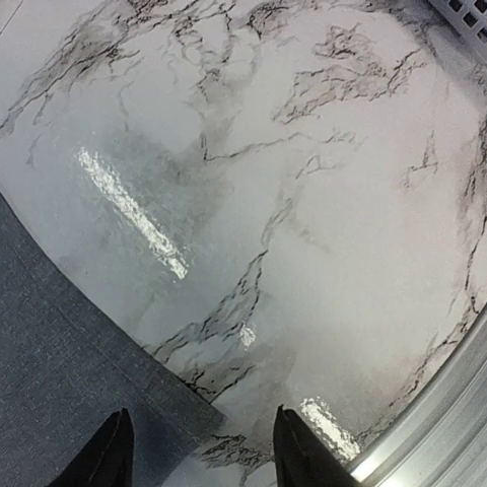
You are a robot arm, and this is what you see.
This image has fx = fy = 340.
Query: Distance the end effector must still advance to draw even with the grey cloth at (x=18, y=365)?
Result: 0.025 m in the pointing direction.
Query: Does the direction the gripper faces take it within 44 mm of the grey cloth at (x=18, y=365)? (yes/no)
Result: No
